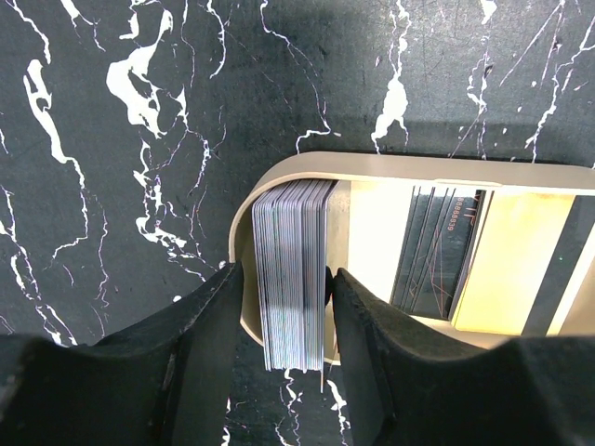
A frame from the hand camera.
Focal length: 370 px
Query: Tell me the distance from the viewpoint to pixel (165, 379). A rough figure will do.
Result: Approximately 57 millimeters.
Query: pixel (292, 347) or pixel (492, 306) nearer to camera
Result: Pixel (292, 347).
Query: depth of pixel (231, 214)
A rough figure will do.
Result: Approximately 203 millimeters.
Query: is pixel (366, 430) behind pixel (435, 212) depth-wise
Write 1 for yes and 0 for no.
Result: 0
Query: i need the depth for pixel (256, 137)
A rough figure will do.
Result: Approximately 183 millimeters.
